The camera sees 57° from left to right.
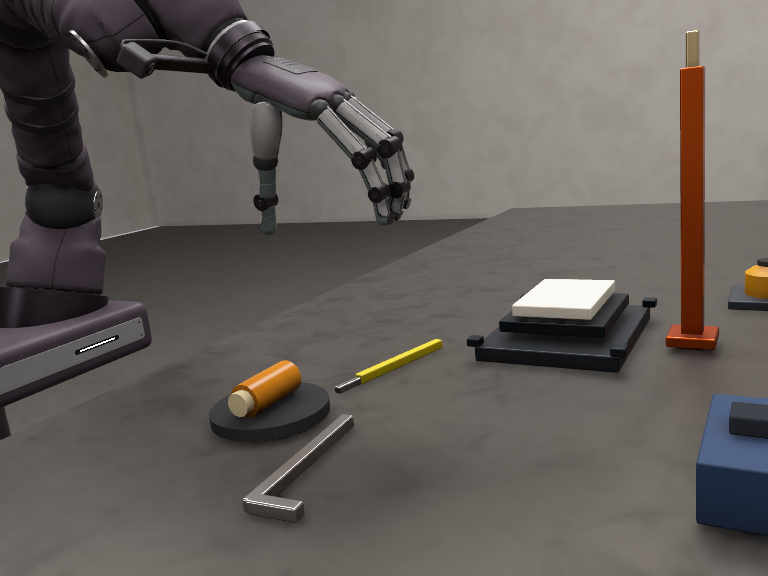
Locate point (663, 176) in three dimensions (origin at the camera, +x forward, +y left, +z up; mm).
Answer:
(6772, -2700, 1077)

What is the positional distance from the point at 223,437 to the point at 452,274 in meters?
0.681

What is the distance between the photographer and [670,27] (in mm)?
6428

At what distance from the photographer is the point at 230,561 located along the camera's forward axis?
47.2cm

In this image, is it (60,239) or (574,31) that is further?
(574,31)

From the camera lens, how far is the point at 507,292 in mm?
1099

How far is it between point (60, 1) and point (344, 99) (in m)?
0.283

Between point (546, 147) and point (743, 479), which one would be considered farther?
point (546, 147)

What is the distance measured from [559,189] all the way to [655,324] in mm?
6677

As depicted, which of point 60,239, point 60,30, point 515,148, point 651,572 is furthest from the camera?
point 515,148

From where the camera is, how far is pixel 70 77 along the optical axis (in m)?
0.967

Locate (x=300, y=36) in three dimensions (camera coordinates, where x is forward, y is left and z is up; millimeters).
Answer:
(8342, 994, 2993)

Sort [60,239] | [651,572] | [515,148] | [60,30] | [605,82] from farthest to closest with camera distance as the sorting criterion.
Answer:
1. [515,148]
2. [605,82]
3. [60,239]
4. [60,30]
5. [651,572]

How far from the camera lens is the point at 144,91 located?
977.1 cm

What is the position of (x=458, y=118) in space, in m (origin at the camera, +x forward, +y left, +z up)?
(7.636, -0.812, 1.847)

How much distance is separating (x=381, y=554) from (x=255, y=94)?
0.386m

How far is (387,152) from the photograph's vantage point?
1.909 ft

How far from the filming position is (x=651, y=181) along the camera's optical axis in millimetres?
6836

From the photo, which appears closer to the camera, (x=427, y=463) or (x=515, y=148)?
(x=427, y=463)

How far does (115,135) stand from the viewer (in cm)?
966.2

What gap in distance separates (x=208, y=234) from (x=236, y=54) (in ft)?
27.786

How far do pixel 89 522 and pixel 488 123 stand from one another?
7.335 m

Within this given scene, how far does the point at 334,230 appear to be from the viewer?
8024 millimetres
